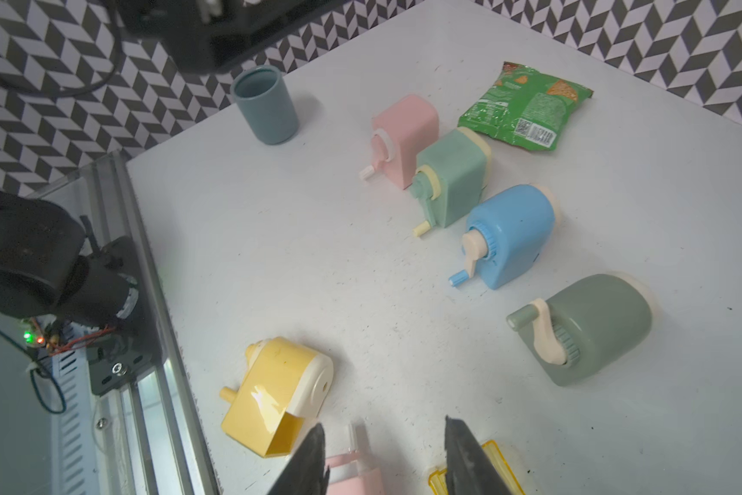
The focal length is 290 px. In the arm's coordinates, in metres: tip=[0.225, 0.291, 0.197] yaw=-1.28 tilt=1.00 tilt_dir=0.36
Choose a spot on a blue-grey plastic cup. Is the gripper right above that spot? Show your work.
Blue-grey plastic cup: at (264, 107)
Going straight down, the gripper lands at: (389, 443)
Offset right in the picture ~ -0.159 m
Offset up in the picture ~ 0.386 m
Picture right, in the arm's axes = (cos(yaw), sin(yaw)) = (cos(-1.28), sin(-1.28)) = (0.287, -0.958)
Picture up, in the arm's axes = (-sin(yaw), cos(yaw)) = (0.958, 0.287)
Move = offset right * picture right + offset up * picture up = -0.159 * (0.287, -0.958) + 0.386 * (0.958, 0.287) = (0.324, 0.263) m
Target = tip + move = (0.225, 0.291) + (0.324, 0.263) = (0.549, 0.554) m
Distance to move = sqrt(0.324**2 + 0.263**2) = 0.417 m
Lined up (within 0.02 m)? 0.417 >= 0.02, so no
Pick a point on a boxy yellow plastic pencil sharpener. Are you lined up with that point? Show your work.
Boxy yellow plastic pencil sharpener: at (277, 393)
Going straight down, the gripper lands at: (389, 443)
Offset right in the picture ~ -0.091 m
Offset up in the picture ~ 0.032 m
Picture right, in the arm's axes = (cos(yaw), sin(yaw)) = (cos(-1.28), sin(-1.28)) = (0.287, -0.958)
Picture up, in the arm's axes = (-sin(yaw), cos(yaw)) = (0.958, 0.287)
Move = offset right * picture right + offset up * picture up = -0.091 * (0.287, -0.958) + 0.032 * (0.958, 0.287) = (0.005, 0.096) m
Target = tip + move = (0.225, 0.291) + (0.005, 0.096) = (0.230, 0.387) m
Distance to move = sqrt(0.005**2 + 0.096**2) = 0.096 m
Lined up (within 0.02 m)? 0.096 >= 0.02, so no
